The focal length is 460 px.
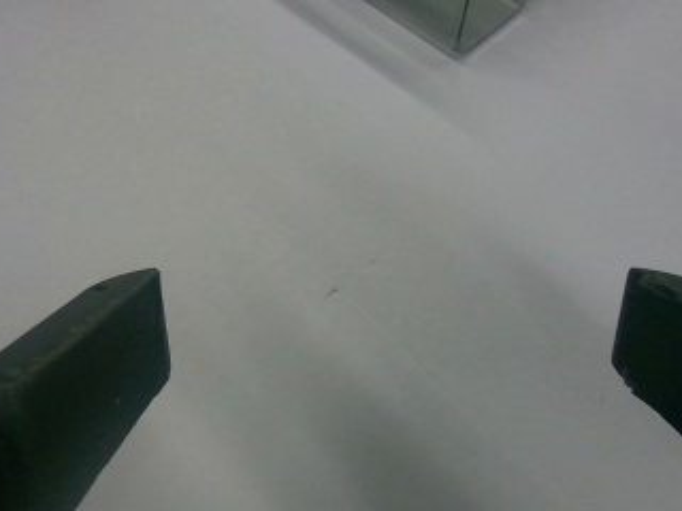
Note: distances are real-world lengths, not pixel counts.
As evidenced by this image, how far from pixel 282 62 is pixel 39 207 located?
11.7 centimetres

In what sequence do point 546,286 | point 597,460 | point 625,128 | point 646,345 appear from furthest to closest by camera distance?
point 625,128, point 546,286, point 597,460, point 646,345

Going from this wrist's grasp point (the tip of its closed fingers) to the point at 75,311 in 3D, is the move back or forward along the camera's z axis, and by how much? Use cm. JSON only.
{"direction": "back", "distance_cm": 3.9}

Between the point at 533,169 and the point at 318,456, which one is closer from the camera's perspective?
the point at 318,456

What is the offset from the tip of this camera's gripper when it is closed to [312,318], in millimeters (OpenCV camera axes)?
(-21, 15, 48)

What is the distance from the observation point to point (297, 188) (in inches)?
7.15

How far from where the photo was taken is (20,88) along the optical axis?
0.209 metres

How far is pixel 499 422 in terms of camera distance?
144mm

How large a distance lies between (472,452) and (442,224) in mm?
79

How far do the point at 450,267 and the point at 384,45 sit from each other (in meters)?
0.111

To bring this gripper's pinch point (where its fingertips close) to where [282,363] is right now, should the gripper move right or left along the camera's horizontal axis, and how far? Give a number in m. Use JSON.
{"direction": "left", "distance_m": 0.030}

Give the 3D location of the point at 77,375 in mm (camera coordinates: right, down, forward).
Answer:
(-37, 17, 65)

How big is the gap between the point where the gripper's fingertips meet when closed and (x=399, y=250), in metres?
0.059

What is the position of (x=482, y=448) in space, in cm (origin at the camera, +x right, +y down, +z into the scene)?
(4.4, 5.9, 14.1)

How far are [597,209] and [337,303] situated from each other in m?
0.104

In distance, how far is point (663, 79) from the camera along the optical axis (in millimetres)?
196

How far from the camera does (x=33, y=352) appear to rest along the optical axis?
2.43 inches

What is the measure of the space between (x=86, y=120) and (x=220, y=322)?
11.3 cm

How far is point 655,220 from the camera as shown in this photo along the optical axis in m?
0.169

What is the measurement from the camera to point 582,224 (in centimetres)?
17.0

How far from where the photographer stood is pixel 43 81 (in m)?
0.210

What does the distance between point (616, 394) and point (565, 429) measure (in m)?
0.021

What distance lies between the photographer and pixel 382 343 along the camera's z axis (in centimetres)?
15.6

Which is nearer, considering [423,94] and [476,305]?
[476,305]

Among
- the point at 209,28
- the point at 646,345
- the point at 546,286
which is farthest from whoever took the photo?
the point at 209,28

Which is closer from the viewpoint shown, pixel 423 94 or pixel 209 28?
pixel 423 94

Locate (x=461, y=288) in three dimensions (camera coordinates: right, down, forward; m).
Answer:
(0.042, 0.012, 0.162)
